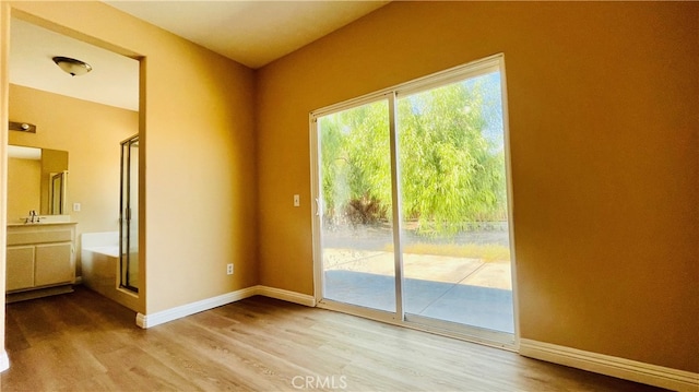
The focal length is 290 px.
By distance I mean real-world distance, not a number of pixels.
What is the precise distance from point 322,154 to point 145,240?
1.80 metres

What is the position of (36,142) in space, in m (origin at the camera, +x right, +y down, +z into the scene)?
(-4.07, -0.70, 3.78)

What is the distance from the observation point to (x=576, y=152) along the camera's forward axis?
1.76 m

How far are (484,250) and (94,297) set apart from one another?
4.31 m

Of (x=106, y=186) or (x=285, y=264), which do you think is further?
(x=106, y=186)

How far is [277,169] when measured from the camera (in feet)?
11.0

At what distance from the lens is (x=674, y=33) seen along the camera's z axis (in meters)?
1.51

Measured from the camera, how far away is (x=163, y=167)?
2.71m

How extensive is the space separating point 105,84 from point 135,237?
2.12 m

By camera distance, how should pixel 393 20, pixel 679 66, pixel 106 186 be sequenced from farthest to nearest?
pixel 106 186 → pixel 393 20 → pixel 679 66

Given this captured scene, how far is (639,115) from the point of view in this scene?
1586 millimetres

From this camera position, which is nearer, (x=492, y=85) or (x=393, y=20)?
(x=492, y=85)

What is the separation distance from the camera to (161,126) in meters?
2.69

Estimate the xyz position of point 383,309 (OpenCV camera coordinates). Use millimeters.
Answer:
(307, 1013, 2590)

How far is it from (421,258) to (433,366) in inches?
32.8

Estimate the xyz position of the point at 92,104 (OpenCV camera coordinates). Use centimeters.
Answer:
(-377, -135, 426)

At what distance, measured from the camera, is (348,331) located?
233 centimetres

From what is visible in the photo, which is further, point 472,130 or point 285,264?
point 285,264

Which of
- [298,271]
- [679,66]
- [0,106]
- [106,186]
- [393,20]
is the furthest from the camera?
[106,186]

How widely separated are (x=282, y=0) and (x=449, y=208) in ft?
7.20

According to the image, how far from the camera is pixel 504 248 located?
80.8 inches

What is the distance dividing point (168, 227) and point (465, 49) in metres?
2.96

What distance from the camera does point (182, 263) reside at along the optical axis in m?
2.82
